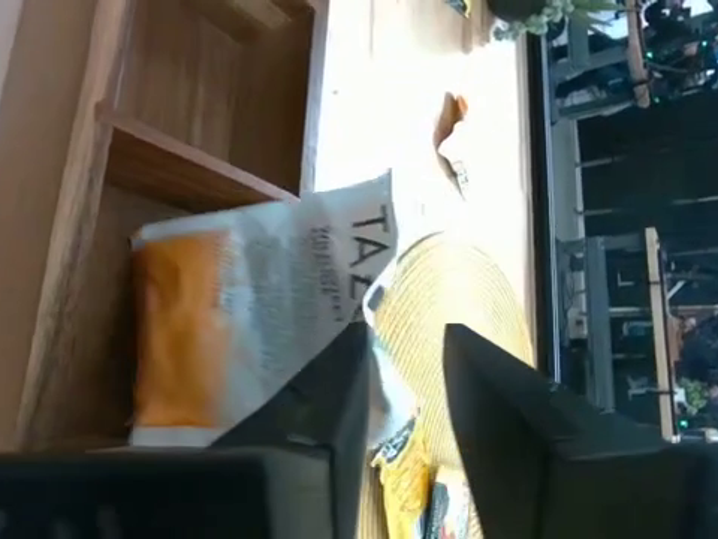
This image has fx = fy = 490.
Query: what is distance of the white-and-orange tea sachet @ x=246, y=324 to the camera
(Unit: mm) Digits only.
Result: 128
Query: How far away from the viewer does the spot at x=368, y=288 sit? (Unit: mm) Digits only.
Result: 121
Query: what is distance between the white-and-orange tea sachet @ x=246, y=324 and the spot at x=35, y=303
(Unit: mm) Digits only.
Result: 64
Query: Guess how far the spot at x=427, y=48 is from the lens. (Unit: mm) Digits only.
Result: 367
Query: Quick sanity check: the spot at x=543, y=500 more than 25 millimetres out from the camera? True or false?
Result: true
